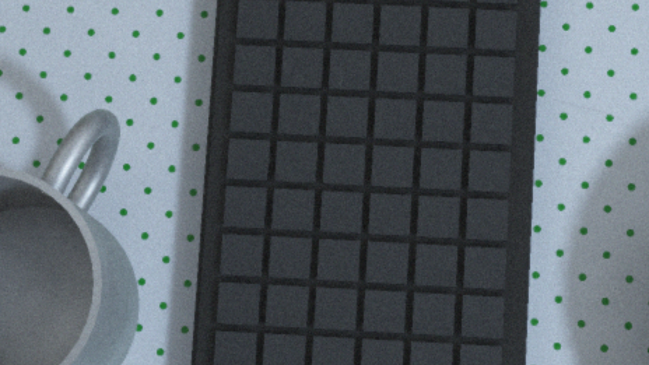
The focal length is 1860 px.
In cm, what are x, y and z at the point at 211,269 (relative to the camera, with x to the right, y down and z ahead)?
(-4.4, 3.4, 73.2)

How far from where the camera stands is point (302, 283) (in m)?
0.729

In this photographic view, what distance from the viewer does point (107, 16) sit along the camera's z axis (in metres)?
0.765

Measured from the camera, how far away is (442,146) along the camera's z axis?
2.410 feet

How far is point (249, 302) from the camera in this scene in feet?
2.383

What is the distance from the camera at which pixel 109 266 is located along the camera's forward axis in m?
0.684

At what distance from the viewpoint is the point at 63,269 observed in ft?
2.447

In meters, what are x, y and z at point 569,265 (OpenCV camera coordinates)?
(0.097, 0.033, 0.738)

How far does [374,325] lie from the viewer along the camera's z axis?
0.722 m

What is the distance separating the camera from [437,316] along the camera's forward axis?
721 mm

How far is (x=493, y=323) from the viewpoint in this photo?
28.32 inches
